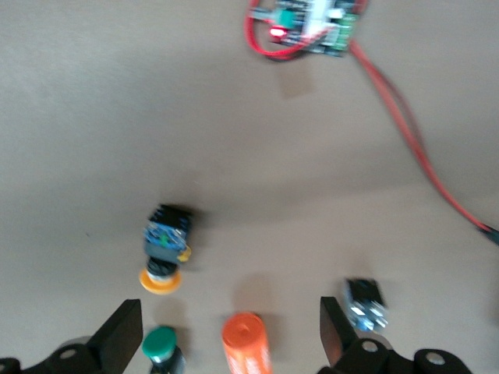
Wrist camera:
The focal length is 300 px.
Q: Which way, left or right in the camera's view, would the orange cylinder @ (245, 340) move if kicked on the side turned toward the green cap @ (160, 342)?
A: right
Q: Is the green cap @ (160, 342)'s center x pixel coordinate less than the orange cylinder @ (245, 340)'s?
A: yes
